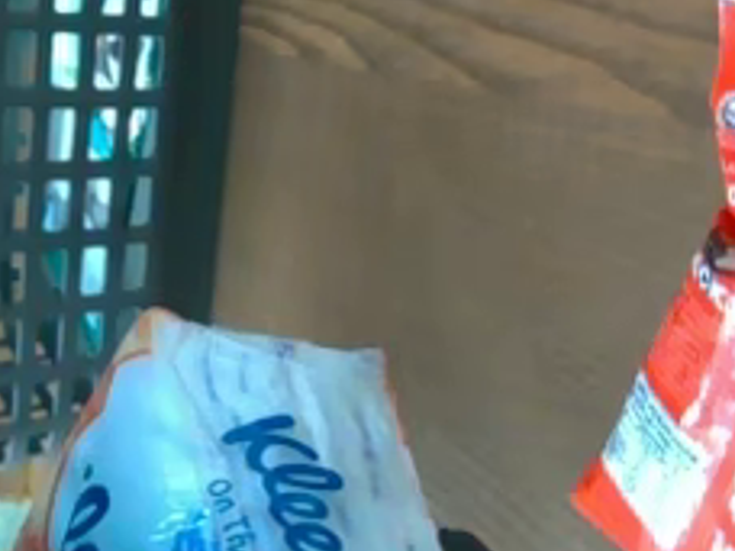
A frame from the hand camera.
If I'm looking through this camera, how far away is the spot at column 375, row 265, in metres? 0.442
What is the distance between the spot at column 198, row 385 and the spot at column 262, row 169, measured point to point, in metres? 0.443
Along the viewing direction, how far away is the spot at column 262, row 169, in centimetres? 52.5
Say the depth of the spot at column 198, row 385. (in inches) 3.5
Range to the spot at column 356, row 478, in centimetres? 8.5
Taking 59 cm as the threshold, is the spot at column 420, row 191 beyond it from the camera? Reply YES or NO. NO
